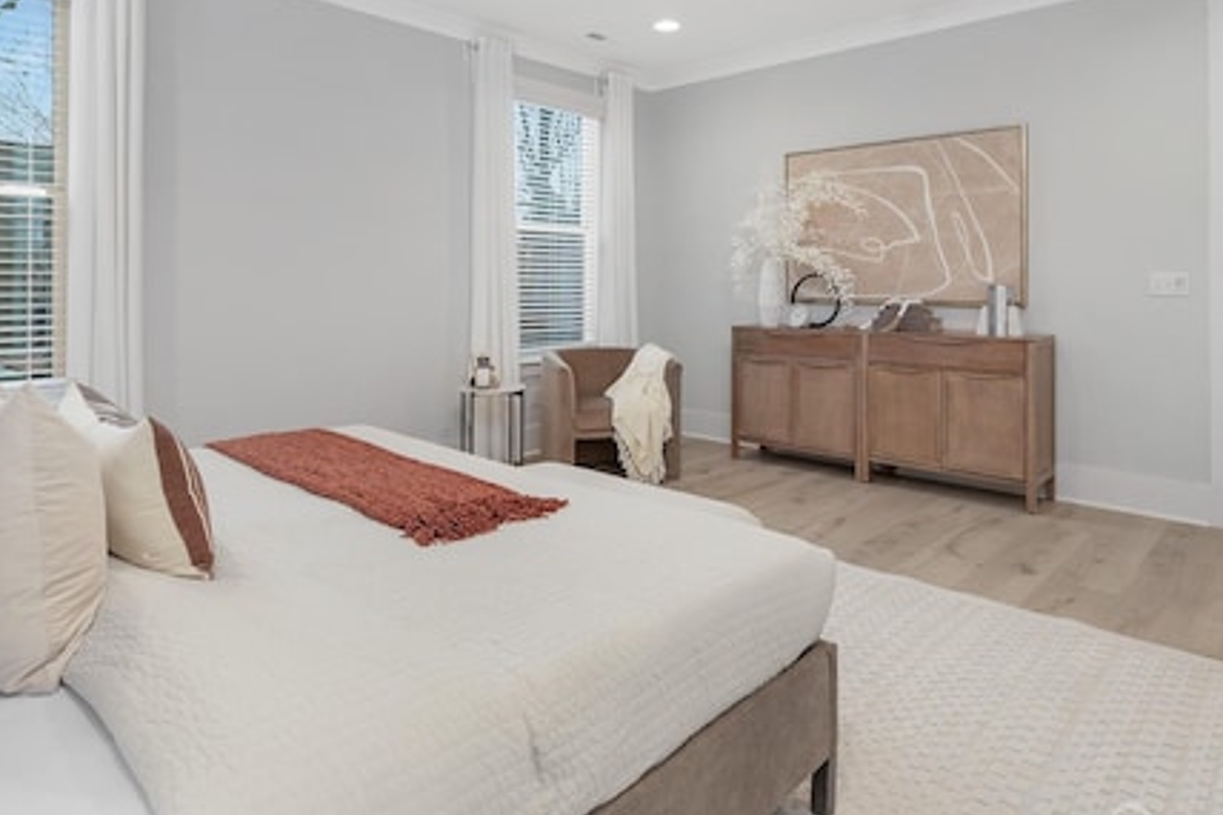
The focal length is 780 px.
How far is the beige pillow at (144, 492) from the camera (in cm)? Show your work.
Edges: (69, 382), (208, 578)
True size ≈ 44.2 cm
Apparent size = √((208 - 69)² + (578 - 382)²) = 240 px
Distance = focal length × true size / apparent size = 780 × 44.2 / 240 = 143.7 cm
